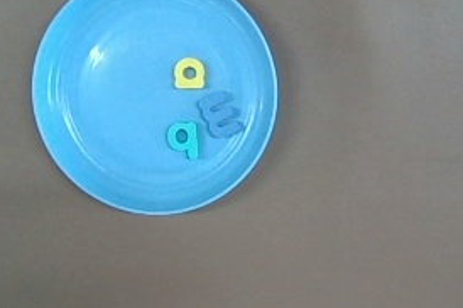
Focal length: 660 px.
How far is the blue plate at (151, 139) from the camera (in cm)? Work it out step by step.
True size ≈ 19.6 cm
Edges: (32, 91), (276, 91)
Apparent size = 276 - 32 = 244 px
Depth = focal length * true size / apparent size = 660 * 19.6 / 244 = 53.0 cm
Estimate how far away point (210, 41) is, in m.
0.537
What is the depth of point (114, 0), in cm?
52.6
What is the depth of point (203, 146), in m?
0.550
